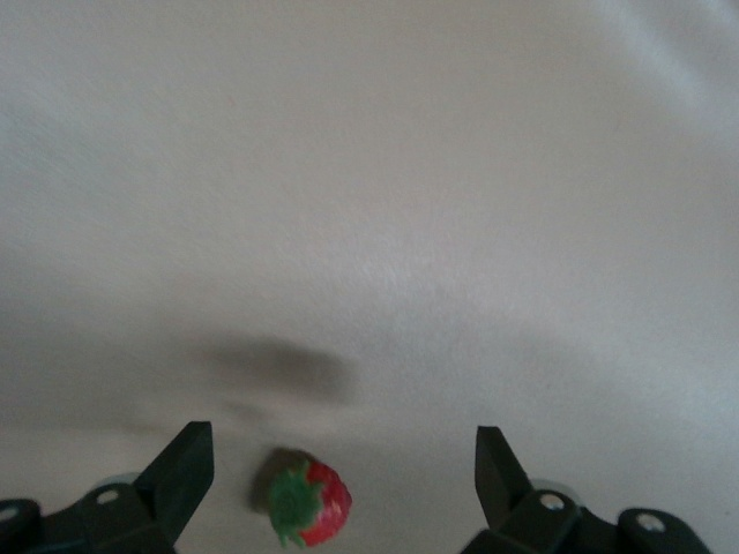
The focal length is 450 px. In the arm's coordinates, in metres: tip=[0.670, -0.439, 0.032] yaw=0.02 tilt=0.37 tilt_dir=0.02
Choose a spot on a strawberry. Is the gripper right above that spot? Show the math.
Strawberry: pixel (308, 496)
Going straight down, the gripper lands at: (323, 421)
Offset right in the image ≈ -0.010 m
Offset up in the image ≈ -0.024 m
Image right, in the arm's axes = (cos(yaw), sin(yaw)) = (cos(0.02), sin(0.02)) = (1.000, 0.020)
Image up, in the arm's axes = (-sin(yaw), cos(yaw)) = (-0.020, 1.000)
Move = offset right * image right + offset up * image up = -0.010 * (1.000, 0.020) + (-0.024) * (-0.020, 1.000) = (-0.010, -0.024) m
Target = tip + move = (0.670, -0.439) + (-0.010, -0.024) = (0.660, -0.463) m
Distance to move = sqrt((-0.010)^2 + (-0.024)^2) = 0.026 m
Lined up (within 0.02 m)? 0.026 >= 0.02, so no
